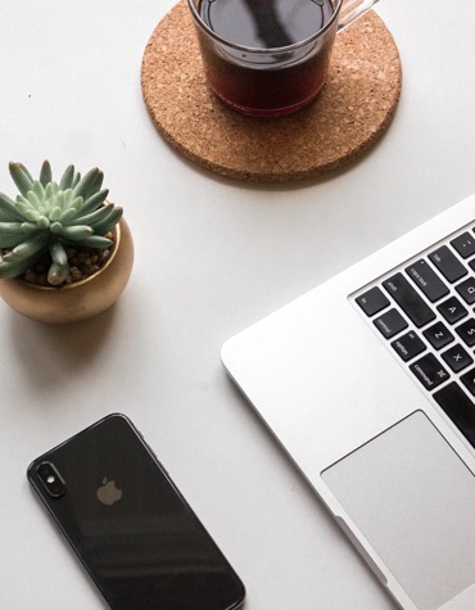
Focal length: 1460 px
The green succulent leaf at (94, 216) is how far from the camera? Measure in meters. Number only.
0.874
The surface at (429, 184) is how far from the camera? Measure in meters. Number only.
0.992
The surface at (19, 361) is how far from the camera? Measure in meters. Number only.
0.943
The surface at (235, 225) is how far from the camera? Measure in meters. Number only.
0.980
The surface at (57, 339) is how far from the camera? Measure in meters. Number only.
0.949
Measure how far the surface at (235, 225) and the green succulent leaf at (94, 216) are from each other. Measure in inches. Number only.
5.3
